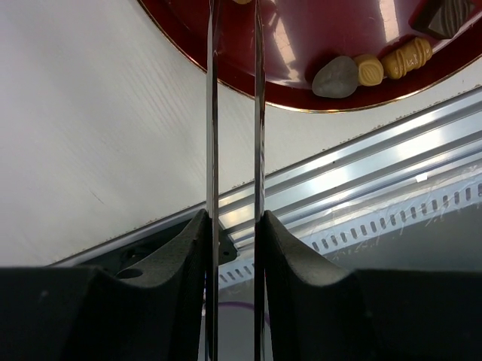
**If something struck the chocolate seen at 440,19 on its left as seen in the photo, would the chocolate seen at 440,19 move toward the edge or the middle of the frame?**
the edge

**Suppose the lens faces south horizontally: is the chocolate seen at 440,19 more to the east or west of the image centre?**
west

